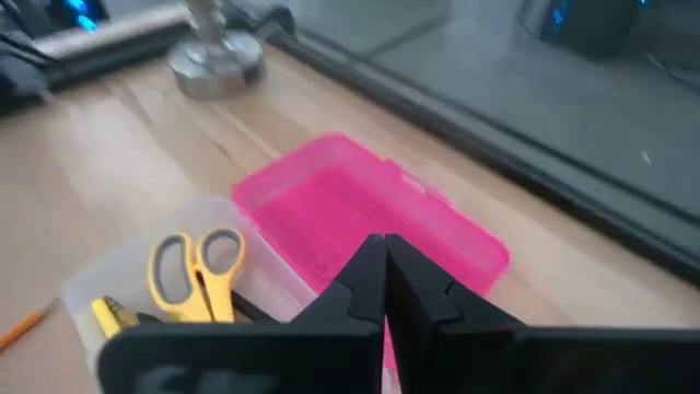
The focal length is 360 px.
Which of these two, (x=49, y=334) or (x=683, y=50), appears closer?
(x=49, y=334)

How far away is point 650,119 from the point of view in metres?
1.907

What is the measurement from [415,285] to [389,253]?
0.75 inches

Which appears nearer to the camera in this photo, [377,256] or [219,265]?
[377,256]

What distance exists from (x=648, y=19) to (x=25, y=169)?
10.440ft

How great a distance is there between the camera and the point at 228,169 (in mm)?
388

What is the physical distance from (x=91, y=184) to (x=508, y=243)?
1.387 ft

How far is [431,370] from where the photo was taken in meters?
0.064

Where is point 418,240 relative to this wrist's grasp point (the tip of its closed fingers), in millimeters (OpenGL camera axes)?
(51, -21, -212)

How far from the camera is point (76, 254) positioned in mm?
312

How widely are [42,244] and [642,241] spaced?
0.534 metres

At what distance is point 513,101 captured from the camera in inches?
79.98

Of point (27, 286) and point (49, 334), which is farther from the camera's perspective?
point (27, 286)

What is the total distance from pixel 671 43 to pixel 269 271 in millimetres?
3140

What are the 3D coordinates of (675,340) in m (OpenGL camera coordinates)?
(0.031, -0.014, -0.033)

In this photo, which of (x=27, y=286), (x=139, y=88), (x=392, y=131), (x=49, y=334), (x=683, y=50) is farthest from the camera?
(x=683, y=50)

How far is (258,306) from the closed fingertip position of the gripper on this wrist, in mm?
197

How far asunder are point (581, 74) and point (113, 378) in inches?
109.50

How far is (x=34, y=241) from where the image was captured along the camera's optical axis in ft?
1.053

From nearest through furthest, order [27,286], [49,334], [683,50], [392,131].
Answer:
[49,334], [27,286], [392,131], [683,50]

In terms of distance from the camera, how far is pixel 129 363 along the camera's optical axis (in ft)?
0.111

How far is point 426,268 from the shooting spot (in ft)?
0.270

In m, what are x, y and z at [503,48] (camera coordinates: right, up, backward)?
(1.078, 1.032, -2.473)

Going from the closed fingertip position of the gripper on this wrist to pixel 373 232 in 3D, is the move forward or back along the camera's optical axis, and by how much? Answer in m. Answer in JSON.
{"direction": "forward", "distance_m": 0.219}

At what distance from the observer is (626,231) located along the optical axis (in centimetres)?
31.4

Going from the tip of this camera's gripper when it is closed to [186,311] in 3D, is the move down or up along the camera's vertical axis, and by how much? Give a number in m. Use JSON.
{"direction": "down", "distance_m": 0.064}

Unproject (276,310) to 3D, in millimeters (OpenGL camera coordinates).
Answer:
(-57, -89, -275)
